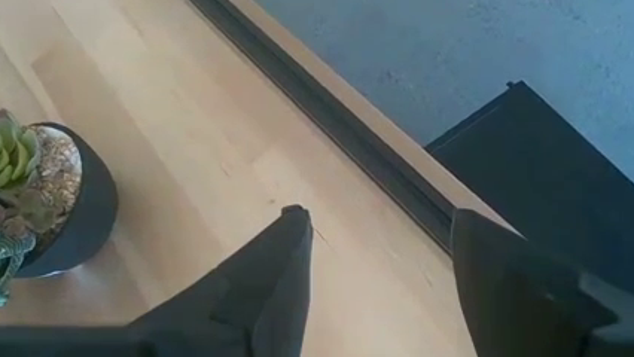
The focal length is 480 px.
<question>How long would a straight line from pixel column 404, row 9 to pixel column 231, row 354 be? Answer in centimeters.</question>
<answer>151.9 centimeters or so.</answer>
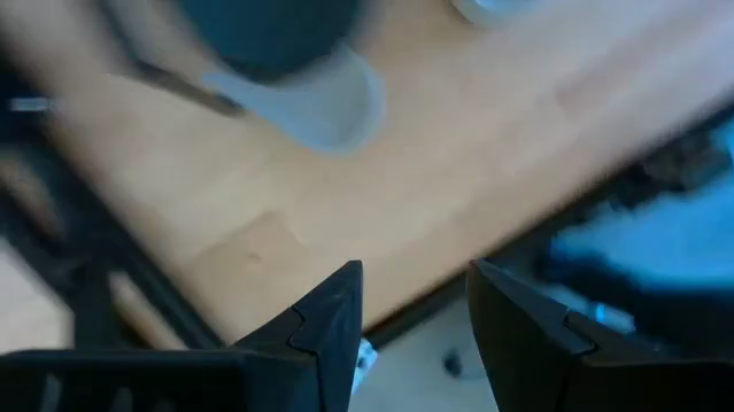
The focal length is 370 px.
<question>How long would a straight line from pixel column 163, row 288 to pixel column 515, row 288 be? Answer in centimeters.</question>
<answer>30.6 centimeters or so.</answer>
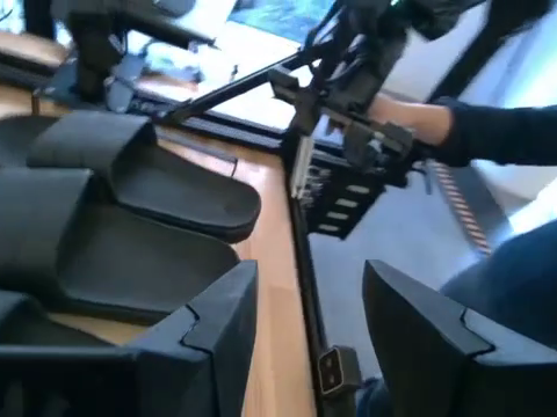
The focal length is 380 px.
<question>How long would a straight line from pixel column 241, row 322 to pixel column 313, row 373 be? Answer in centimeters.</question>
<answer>42.1 centimeters or so.</answer>
